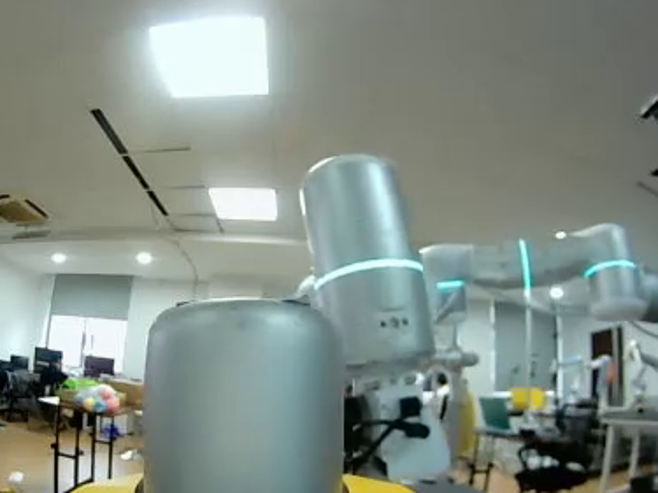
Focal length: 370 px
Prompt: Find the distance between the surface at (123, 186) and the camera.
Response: 3.04 metres

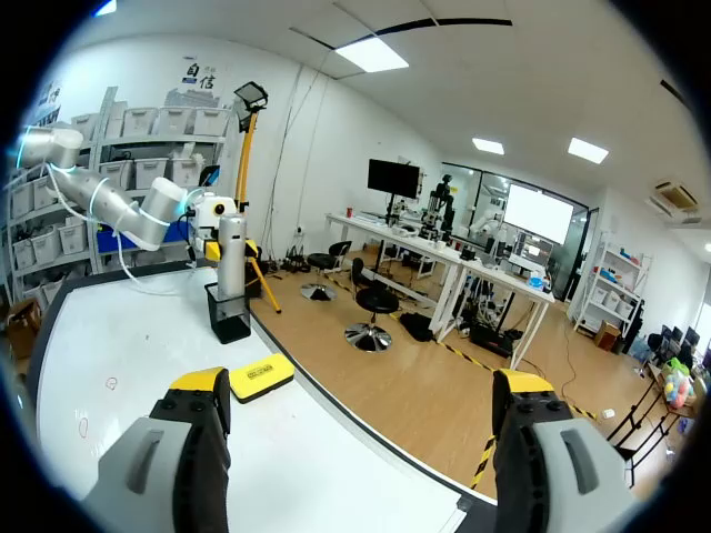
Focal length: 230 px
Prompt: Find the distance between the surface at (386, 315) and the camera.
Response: 2.21 metres

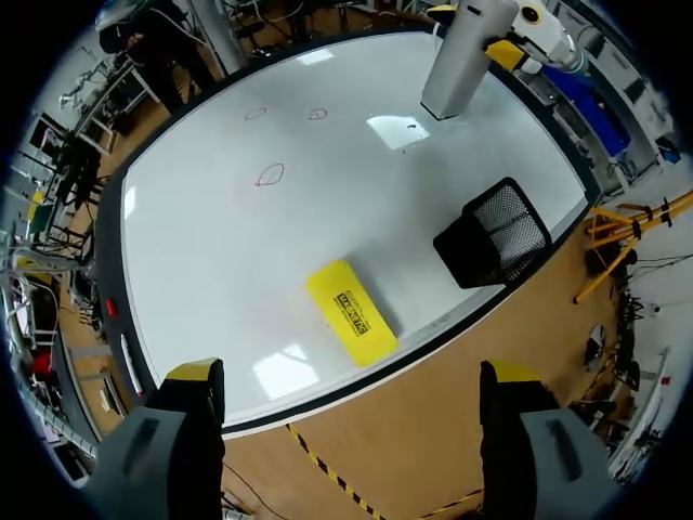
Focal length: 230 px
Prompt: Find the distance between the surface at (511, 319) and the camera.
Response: 0.50 metres

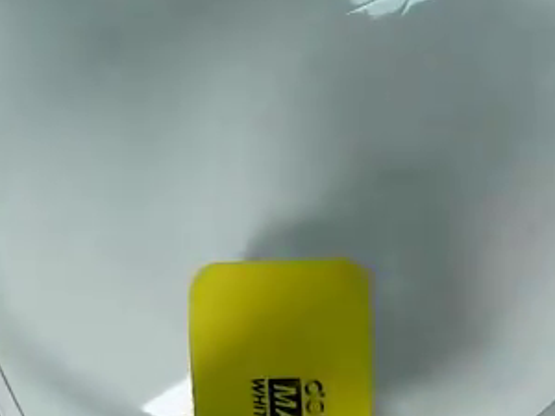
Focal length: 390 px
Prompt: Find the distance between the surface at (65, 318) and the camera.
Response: 0.15 metres

